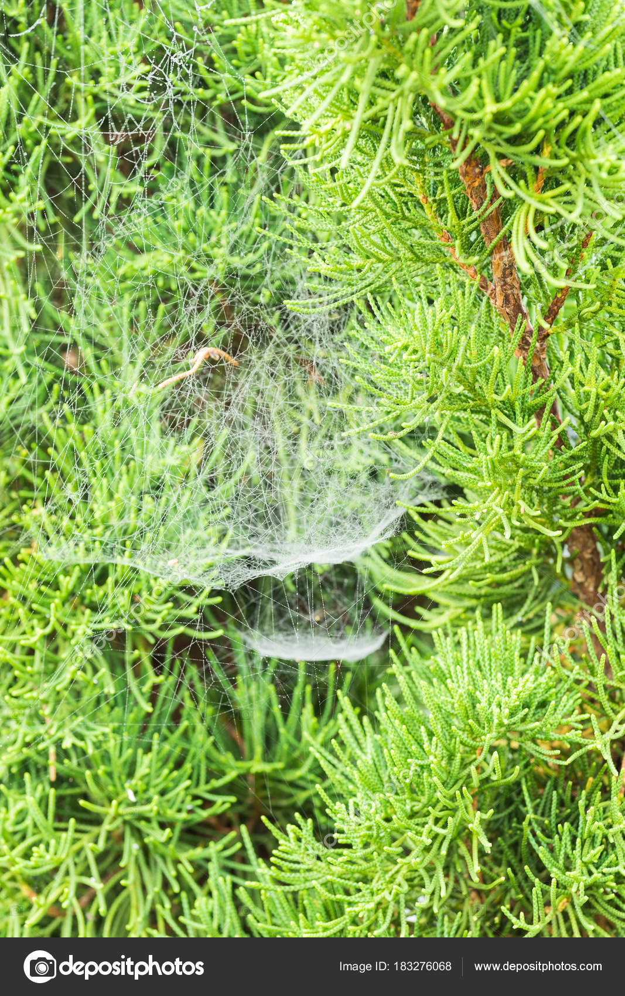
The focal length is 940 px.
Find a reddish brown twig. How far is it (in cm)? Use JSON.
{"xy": [453, 252], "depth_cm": 22.3}
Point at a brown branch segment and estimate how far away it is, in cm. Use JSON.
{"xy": [512, 315], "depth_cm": 22.5}
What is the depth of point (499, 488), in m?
0.218
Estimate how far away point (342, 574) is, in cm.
32.8
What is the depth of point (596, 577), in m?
0.256
